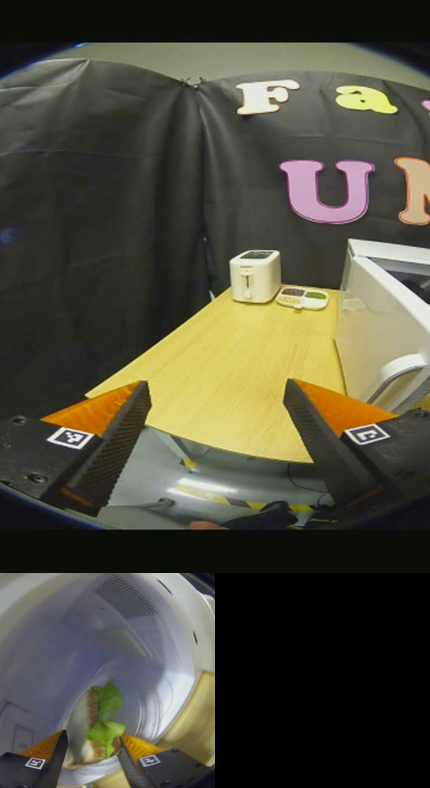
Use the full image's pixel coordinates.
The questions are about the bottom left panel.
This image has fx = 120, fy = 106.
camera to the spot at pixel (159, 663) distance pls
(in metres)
Approx. 0.170 m.
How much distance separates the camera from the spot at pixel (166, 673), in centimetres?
Approx. 16.6 cm.
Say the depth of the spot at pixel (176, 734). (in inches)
Approx. 5.4 in.
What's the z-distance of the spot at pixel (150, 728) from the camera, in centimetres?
Approx. 13.1 cm.
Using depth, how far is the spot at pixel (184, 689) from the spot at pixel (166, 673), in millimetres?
Approx. 43 mm.
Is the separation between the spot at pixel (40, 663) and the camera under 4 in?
No.
